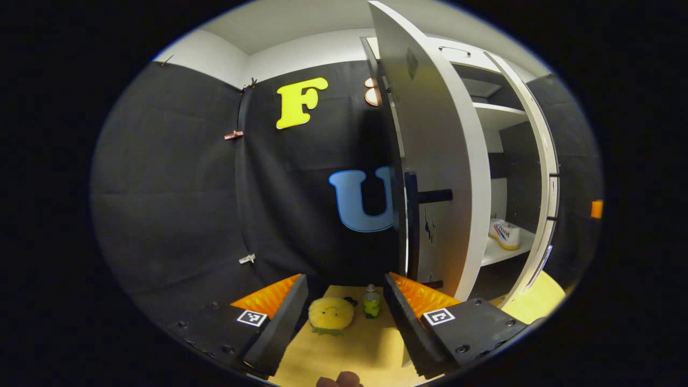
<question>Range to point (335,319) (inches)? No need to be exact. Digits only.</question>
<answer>17</answer>
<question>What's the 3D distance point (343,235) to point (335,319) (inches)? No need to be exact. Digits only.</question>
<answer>17</answer>
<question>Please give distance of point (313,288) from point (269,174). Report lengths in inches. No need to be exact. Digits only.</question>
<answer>29</answer>
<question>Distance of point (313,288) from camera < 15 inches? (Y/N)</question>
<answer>N</answer>
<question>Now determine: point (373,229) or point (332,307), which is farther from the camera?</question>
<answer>point (373,229)</answer>
